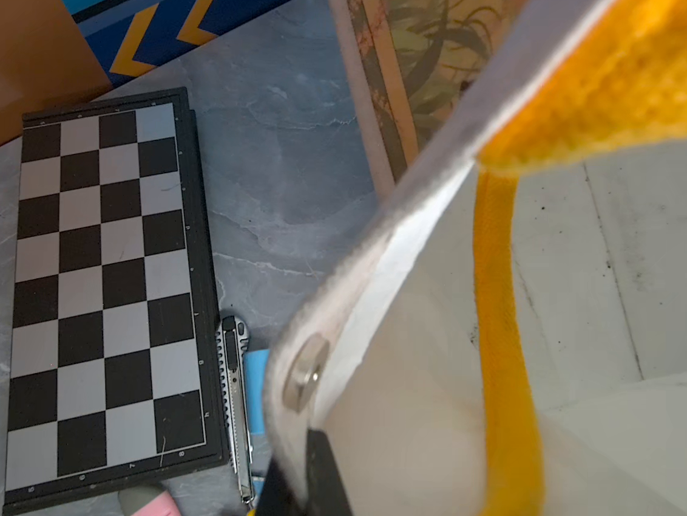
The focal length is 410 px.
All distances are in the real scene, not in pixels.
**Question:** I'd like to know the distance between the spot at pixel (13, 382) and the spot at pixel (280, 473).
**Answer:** 0.324 m

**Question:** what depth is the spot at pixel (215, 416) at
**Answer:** 0.308 m

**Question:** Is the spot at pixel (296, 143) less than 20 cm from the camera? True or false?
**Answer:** false

